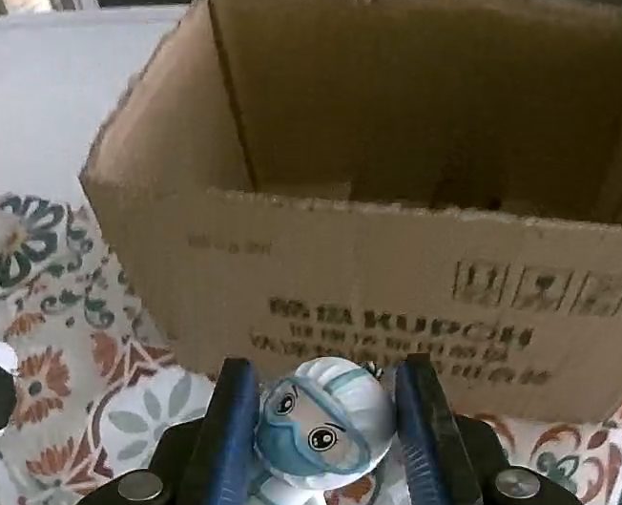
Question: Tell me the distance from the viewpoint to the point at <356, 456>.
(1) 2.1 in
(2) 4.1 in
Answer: 2

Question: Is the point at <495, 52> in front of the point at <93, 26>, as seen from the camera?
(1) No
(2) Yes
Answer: 2

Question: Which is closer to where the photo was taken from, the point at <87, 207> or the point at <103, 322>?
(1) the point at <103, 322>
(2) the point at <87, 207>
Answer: 1

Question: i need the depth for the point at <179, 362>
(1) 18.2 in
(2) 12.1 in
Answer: 2

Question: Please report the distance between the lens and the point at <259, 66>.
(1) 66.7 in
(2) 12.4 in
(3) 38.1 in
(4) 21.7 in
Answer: 2

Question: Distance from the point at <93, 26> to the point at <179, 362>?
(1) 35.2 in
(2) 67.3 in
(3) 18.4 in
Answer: 3

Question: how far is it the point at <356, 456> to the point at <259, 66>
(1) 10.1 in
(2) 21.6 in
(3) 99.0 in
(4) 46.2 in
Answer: 1

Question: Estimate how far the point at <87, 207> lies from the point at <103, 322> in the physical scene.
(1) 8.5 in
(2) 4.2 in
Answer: 2

